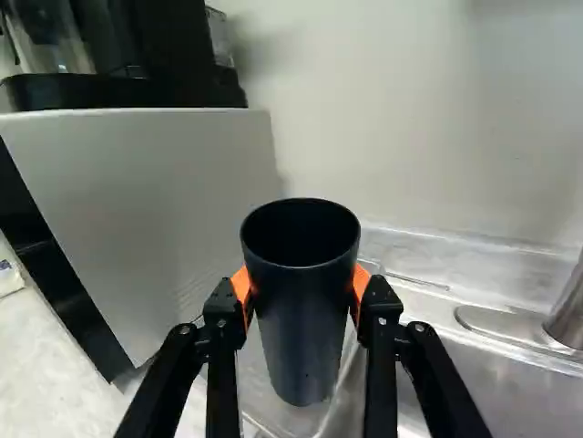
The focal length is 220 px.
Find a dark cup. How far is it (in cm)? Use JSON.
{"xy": [296, 341], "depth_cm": 12.5}
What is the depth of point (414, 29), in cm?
31.3
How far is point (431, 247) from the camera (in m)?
0.400
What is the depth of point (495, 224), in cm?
35.8
